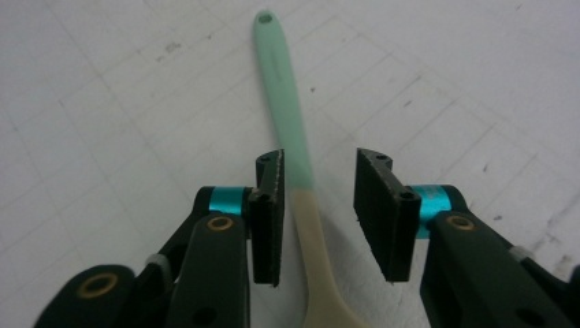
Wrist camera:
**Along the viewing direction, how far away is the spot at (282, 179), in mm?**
92 millimeters or so.

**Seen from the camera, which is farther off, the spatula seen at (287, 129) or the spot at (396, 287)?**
The spatula seen at (287, 129) sits farther back.

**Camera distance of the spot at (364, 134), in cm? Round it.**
About 13 centimeters from the camera.

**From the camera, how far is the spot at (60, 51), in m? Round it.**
About 0.17 meters from the camera.

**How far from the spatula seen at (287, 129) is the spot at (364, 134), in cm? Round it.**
Roughly 3 centimeters in a straight line.

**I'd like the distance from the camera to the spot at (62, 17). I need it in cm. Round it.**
18 centimeters.

